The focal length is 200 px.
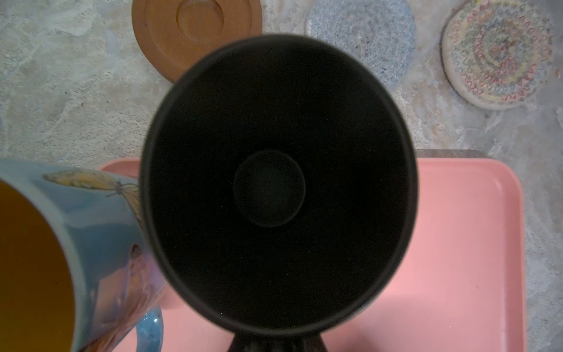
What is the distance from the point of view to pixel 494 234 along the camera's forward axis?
0.19 m

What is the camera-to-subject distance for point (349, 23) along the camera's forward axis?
18.1 cm

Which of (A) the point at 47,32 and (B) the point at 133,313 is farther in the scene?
(A) the point at 47,32

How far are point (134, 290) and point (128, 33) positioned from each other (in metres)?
0.20

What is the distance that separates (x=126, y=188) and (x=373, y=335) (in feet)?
0.74

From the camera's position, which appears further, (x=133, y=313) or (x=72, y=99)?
(x=72, y=99)

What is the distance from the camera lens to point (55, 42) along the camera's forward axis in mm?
172

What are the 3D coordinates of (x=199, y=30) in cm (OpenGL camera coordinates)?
(-6.3, 12.8, -17.2)

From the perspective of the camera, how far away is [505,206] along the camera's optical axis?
18.8cm

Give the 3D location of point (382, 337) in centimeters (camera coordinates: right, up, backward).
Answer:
(10.3, -13.0, -18.2)

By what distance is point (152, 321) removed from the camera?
0.14 m

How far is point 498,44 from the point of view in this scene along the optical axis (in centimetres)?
18.9

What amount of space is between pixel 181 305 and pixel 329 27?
26.8cm

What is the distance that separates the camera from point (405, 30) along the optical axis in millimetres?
184

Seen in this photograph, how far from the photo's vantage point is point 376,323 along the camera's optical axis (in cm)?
18.2

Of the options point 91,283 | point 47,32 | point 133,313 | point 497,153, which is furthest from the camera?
point 497,153

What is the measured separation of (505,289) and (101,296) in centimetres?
31.1
